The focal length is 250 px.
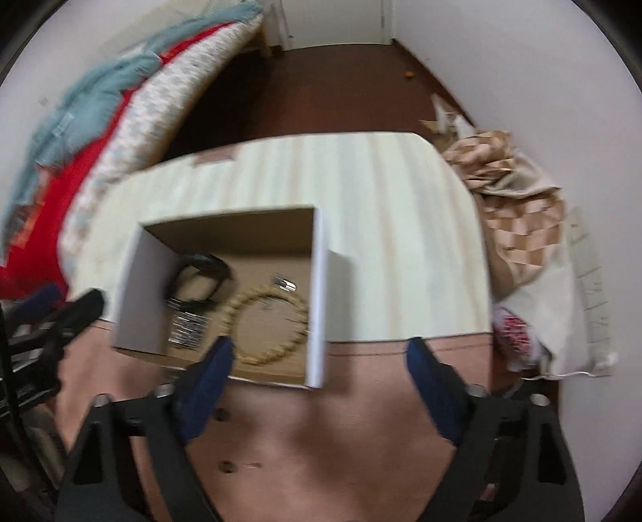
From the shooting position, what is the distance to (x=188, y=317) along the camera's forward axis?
0.718ft

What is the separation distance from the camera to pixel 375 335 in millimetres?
200

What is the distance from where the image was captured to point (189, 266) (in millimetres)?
228

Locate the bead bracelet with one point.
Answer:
(265, 321)

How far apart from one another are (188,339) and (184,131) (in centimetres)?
139.2

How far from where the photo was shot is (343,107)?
3.275 feet

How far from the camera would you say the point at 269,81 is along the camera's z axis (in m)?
1.204

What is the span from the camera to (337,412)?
0.179 m

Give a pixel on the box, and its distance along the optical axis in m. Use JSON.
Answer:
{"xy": [133, 281], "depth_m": 0.180}

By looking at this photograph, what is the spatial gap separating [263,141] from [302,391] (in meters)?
0.309

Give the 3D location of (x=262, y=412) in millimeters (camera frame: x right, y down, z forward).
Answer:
(-49, 120, 184)

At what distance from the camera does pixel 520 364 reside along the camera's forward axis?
0.445m

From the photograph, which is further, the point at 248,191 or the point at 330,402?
the point at 248,191

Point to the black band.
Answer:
(201, 277)

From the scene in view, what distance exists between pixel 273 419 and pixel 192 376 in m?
0.137

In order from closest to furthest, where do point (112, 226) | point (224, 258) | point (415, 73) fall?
1. point (224, 258)
2. point (112, 226)
3. point (415, 73)

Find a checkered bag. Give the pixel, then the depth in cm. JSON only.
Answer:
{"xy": [518, 209], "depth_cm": 46.4}

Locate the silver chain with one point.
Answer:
(187,329)

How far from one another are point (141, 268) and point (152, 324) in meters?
0.057

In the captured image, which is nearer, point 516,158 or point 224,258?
point 224,258

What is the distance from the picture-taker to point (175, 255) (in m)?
0.241

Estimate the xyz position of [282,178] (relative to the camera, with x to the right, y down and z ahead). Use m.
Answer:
(-0.043, -0.110, 0.271)
